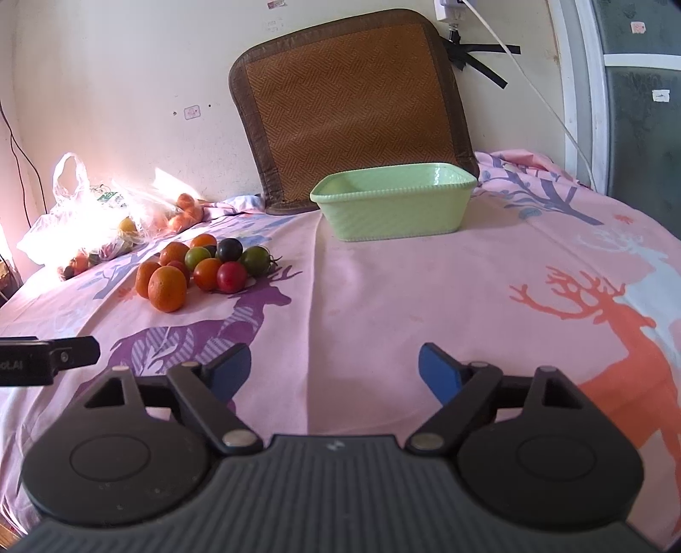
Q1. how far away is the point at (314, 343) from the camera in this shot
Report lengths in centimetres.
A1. 19.6 cm

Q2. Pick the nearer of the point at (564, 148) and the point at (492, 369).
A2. The point at (492, 369)

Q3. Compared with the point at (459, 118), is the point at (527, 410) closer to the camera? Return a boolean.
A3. True

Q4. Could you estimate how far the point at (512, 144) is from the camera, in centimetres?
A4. 52.2 cm

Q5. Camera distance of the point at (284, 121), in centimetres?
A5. 51.3 cm

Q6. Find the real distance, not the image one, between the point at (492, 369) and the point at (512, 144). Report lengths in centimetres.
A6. 60.4 cm

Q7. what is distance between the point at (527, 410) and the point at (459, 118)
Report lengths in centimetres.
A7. 55.5 cm

